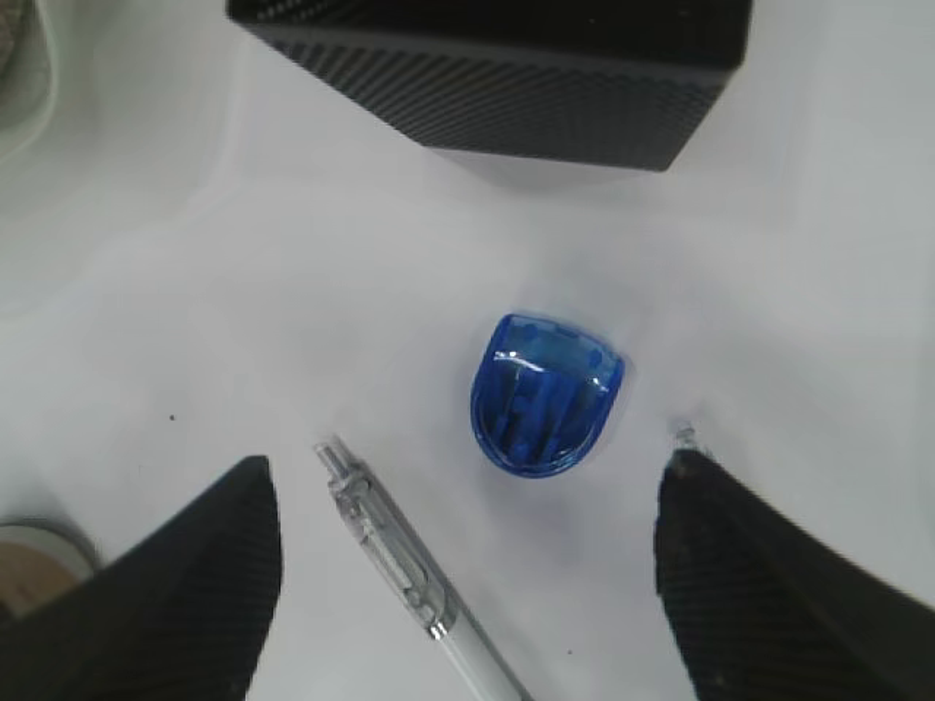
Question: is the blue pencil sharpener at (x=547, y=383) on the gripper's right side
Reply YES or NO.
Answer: YES.

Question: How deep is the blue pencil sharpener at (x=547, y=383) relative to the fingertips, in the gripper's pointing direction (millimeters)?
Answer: 64

